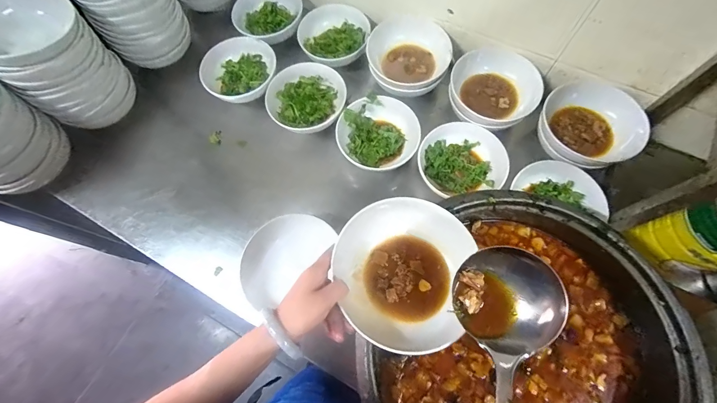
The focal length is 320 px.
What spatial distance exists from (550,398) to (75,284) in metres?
1.940

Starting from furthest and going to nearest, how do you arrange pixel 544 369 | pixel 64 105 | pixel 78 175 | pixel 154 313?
pixel 154 313, pixel 78 175, pixel 64 105, pixel 544 369

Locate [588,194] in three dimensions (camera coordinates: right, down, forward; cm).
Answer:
(46.0, -1.4, 64.3)

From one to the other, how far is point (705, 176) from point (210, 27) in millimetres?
1121

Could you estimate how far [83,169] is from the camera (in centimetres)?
80.6

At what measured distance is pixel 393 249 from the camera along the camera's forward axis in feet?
1.491

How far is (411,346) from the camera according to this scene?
15.10 inches

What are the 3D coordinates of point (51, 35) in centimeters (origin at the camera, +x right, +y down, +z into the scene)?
(-63.1, -34.2, 66.0)

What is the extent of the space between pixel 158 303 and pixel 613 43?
179.5 centimetres

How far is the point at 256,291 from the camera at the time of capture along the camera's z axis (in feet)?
2.007

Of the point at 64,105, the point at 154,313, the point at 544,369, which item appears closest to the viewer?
the point at 544,369

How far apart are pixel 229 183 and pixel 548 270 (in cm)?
66.1

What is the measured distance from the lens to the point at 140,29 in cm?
73.0

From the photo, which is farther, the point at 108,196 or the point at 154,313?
the point at 154,313

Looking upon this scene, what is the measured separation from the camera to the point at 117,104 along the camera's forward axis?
0.745m

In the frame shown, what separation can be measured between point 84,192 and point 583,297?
40.22 inches

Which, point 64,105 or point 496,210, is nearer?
point 496,210

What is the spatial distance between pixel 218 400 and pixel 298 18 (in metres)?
0.834

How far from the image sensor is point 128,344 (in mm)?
1406

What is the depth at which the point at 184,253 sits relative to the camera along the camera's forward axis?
2.210ft

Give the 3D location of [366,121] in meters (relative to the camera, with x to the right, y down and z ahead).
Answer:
(0.019, -0.179, 0.716)

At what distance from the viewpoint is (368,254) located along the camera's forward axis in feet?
1.487

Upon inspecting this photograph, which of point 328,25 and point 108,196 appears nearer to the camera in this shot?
point 108,196
